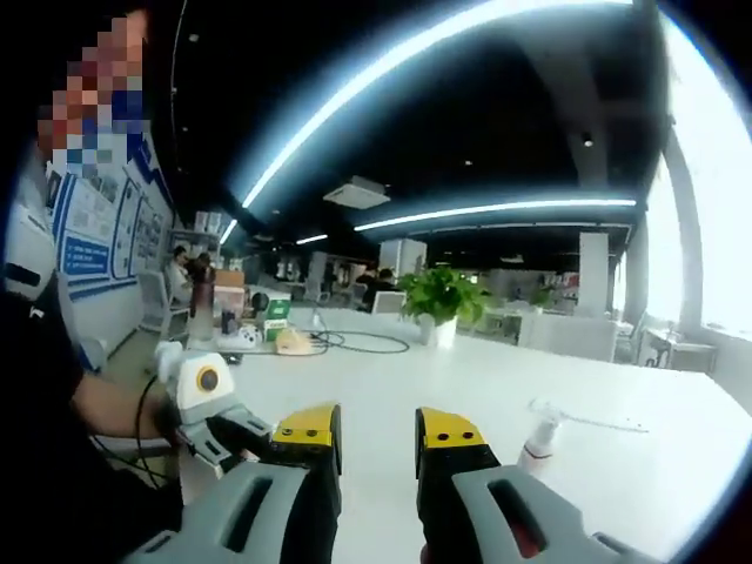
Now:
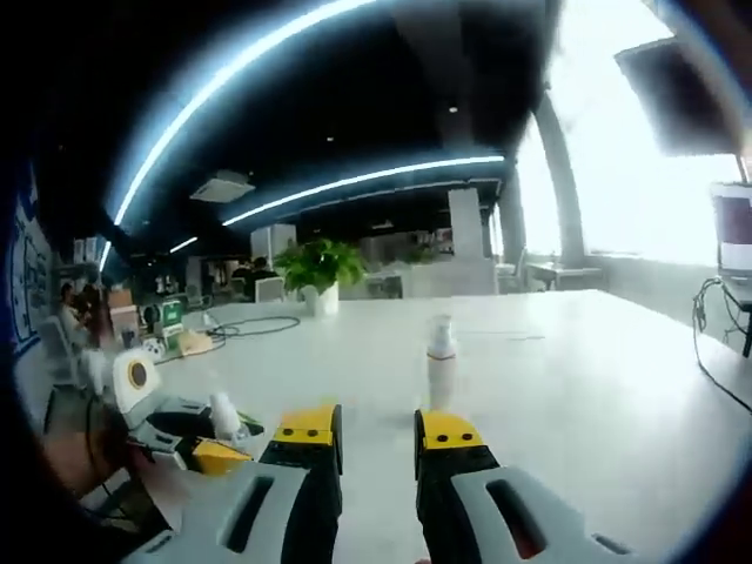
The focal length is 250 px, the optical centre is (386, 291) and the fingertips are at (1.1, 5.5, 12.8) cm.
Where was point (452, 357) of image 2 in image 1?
[552, 454]
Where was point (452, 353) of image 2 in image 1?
[553, 450]
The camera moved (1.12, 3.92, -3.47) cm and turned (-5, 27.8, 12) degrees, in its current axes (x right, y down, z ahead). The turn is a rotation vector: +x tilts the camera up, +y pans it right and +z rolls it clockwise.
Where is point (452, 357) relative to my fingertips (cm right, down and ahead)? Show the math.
In image 1: (552, 454)
Lens distortion: too large to triangulate
Estimated depth ≈ 26.4 cm
Right of the camera ≈ 7.3 cm
Down from the camera ≈ 7.4 cm
From the fingertips = (right, down, depth) − fingertips = (7.3, 7.4, 26.4) − (1.1, 5.5, 12.8) = (6.2, 1.9, 13.6) cm
Would closing now pinch that exact spot? no
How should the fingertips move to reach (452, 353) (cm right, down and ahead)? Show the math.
In image 1: (553, 450)
Lens distortion: too large to triangulate
Estimated depth ≈ 26.4 cm
Right of the camera ≈ 7.3 cm
Down from the camera ≈ 6.9 cm
From the fingertips = (right, down, depth) − fingertips = (7.3, 6.9, 26.4) − (1.1, 5.5, 12.8) = (6.2, 1.4, 13.6) cm
Would closing now pinch that exact spot? no
